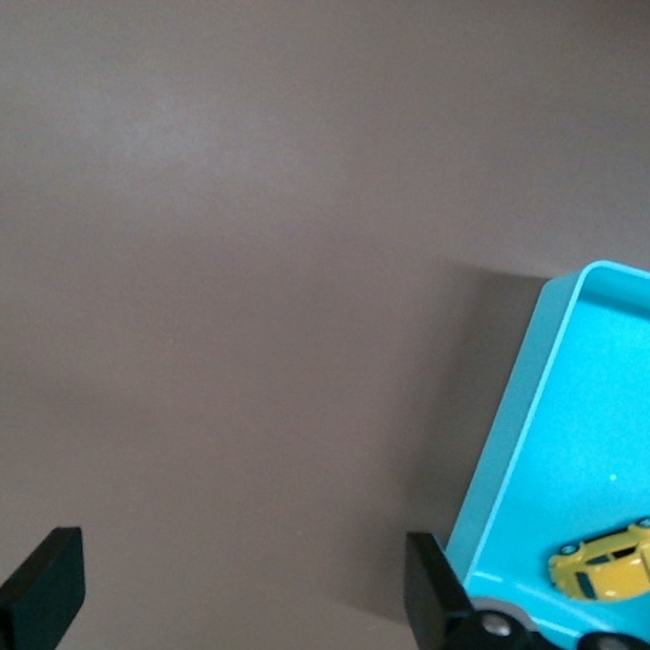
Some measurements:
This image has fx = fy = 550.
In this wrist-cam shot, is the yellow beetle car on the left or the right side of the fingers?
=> right
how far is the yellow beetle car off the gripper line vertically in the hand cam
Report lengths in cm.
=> 15.4 cm down
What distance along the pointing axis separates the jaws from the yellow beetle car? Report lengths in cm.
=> 26.4 cm
